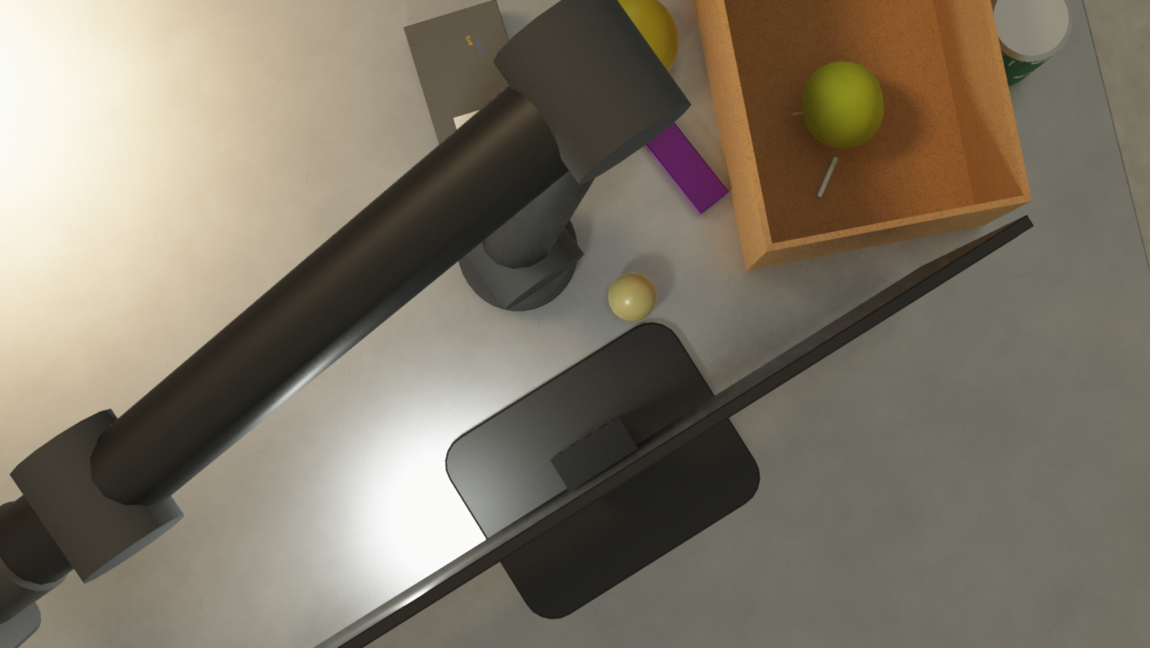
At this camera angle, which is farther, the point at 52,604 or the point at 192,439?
the point at 52,604

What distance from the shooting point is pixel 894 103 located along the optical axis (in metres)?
1.646

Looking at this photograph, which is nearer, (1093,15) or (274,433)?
(274,433)

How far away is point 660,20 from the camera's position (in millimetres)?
1584

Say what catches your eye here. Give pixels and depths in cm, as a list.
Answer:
- block (687, 169): 162.6 cm
- ball (632, 296): 160.0 cm

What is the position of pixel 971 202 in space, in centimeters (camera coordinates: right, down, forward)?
(32.6, -10.0, 164.2)

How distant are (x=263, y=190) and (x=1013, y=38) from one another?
2.015 ft

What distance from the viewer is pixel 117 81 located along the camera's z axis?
1.650 meters

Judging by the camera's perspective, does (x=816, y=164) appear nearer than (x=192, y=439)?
No

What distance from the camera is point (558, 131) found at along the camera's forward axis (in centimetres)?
105.3

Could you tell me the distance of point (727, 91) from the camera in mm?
1528

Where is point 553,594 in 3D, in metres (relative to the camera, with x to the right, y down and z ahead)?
(-0.018, 0.219, 1.616)

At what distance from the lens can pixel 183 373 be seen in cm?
117.4

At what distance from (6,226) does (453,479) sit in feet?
1.390

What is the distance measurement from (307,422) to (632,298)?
28.6cm

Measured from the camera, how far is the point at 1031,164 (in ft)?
5.402

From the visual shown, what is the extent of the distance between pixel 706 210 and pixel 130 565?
553mm

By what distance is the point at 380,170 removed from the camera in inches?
64.79
